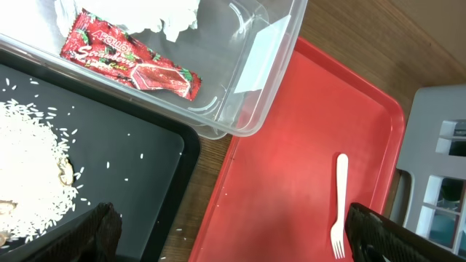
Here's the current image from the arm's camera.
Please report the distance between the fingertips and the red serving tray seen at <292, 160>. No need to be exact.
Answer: Around 26 cm
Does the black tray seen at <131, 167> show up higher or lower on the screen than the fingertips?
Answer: Higher
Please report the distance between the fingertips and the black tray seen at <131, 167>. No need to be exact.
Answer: Around 20 cm
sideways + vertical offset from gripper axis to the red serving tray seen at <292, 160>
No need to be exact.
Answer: 8 cm to the right, then 11 cm down
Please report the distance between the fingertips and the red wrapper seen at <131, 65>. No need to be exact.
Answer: Around 21 cm
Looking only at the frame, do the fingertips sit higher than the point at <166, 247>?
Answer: Yes
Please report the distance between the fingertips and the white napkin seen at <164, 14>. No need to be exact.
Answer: Around 22 cm
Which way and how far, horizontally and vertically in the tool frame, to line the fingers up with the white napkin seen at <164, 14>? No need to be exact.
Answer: 7 cm to the left, then 7 cm up
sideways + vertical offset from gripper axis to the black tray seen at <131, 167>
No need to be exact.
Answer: 11 cm to the left, then 8 cm down
